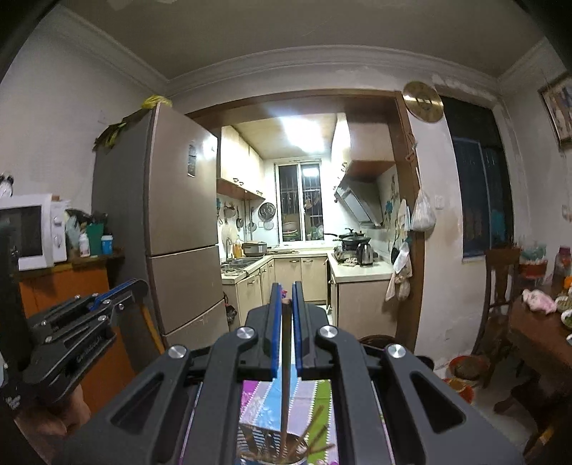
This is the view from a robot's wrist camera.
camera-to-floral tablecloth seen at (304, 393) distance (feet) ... 1.6
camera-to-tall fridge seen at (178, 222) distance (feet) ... 3.1
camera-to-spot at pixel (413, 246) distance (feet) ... 4.2
